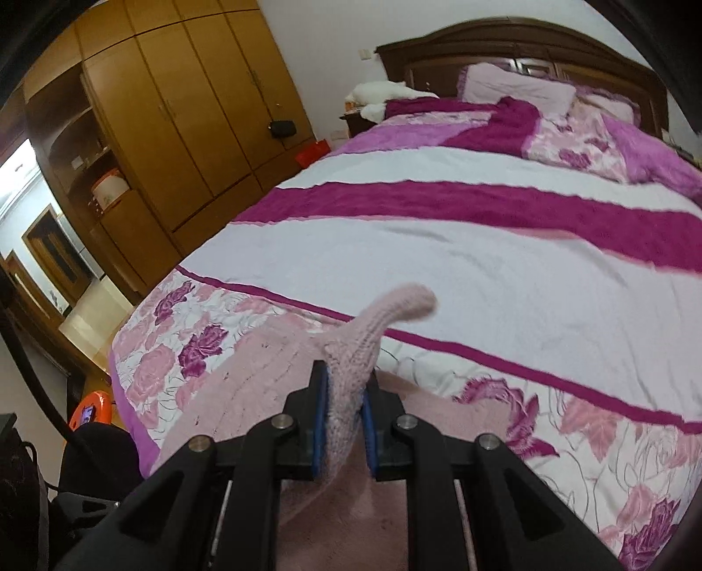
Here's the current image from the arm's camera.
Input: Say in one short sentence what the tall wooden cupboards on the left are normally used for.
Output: They are normally used for storing clothes and other household items.
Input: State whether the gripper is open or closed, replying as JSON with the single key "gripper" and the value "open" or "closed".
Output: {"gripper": "closed"}
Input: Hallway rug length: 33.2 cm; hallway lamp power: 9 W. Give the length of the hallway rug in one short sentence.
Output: The hallway rug is 33.2 cm long.
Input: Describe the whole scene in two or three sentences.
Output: This is a bedroom with a large bed covered in white, purple and floral bedding, with matching pillows at the far end. Tall wooden cupboards stand along the wall on the left, beside an opening that leads to a brightly lit area. In the foreground, a black gripper is holding a soft, pale pink piece of fabric.
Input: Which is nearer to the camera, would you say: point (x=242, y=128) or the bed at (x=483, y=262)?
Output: The bed at (x=483, y=262).
